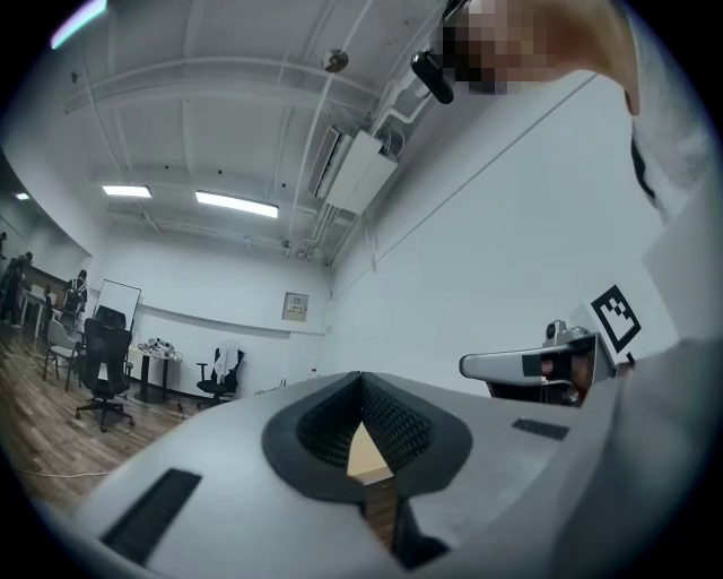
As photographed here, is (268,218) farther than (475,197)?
Yes

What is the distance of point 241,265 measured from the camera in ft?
9.759

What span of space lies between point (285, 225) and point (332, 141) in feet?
6.406

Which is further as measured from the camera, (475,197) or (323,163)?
(323,163)

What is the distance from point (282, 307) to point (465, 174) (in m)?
3.349

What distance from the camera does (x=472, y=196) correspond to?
964 mm

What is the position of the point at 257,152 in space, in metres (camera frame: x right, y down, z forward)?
(-1.417, -1.874, 1.738)

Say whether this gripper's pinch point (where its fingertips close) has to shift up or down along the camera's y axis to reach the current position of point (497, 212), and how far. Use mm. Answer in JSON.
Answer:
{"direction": "up", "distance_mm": 510}

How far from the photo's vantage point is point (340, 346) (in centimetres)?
252.6

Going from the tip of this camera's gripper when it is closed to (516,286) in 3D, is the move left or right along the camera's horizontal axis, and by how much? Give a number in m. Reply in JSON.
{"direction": "right", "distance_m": 0.765}

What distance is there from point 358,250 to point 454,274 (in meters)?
1.789

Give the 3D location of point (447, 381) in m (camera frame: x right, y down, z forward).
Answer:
(0.534, 0.569, 0.905)

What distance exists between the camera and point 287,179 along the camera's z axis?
2208 mm

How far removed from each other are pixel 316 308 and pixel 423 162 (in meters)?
3.027

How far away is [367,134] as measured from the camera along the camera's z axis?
1262 millimetres

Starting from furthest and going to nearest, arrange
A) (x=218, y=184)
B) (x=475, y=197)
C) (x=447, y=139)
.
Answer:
(x=218, y=184)
(x=447, y=139)
(x=475, y=197)

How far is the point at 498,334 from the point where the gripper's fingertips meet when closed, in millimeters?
933

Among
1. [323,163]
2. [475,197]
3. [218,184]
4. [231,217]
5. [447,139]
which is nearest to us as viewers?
[475,197]

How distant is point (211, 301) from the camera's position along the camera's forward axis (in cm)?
254.9

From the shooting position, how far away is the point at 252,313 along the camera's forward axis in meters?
2.840

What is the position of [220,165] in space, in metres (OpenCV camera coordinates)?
(-2.081, -1.840, 1.768)

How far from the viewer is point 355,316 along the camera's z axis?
2277 mm

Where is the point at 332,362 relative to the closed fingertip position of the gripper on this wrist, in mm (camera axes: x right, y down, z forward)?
(-480, 1182, 2603)

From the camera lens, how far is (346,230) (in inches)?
118.72

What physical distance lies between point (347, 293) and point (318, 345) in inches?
51.43

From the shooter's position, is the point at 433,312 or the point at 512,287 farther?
the point at 433,312

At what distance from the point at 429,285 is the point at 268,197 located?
8.834ft
